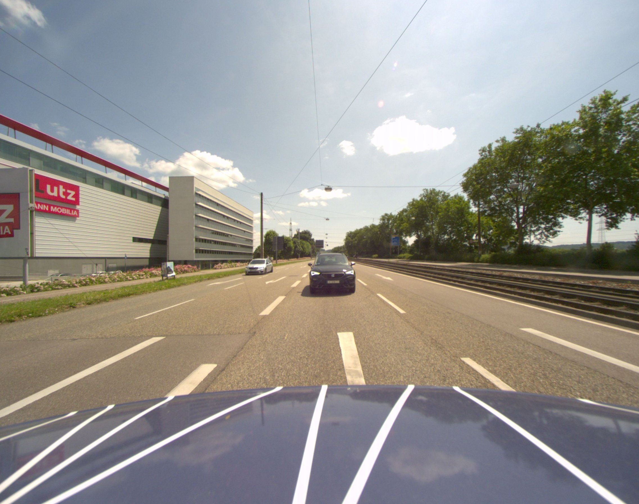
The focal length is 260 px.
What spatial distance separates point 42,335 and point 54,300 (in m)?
5.08

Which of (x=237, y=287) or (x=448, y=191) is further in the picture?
(x=448, y=191)

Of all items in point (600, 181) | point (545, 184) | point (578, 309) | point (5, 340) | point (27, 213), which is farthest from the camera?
point (545, 184)

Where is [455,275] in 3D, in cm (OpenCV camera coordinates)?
(960, 170, 1772)

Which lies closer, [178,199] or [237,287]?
[237,287]

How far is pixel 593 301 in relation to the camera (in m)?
7.93

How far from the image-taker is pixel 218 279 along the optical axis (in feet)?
64.1

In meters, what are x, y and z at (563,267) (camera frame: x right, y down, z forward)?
(25.84, 1.64, 26.40)

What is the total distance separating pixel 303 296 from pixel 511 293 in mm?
7968

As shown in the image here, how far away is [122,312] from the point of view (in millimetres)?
8361

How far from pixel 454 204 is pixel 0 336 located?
2199 inches

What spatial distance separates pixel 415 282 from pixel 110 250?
79.8 meters

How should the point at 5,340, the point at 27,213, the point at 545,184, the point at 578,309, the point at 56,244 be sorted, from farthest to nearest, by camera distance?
the point at 56,244 > the point at 545,184 > the point at 27,213 > the point at 578,309 > the point at 5,340

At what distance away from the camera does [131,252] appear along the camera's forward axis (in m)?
74.1

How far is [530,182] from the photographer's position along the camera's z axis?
3700 cm

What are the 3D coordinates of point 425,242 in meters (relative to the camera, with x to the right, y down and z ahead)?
(27.51, -2.32, 65.42)

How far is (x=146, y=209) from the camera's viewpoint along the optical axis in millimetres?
80675

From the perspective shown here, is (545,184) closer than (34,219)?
No

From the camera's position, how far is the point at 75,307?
29.6 ft

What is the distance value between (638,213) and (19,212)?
138 ft

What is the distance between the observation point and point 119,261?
7003 centimetres

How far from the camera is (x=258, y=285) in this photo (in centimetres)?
1469

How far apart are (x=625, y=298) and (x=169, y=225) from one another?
87675mm
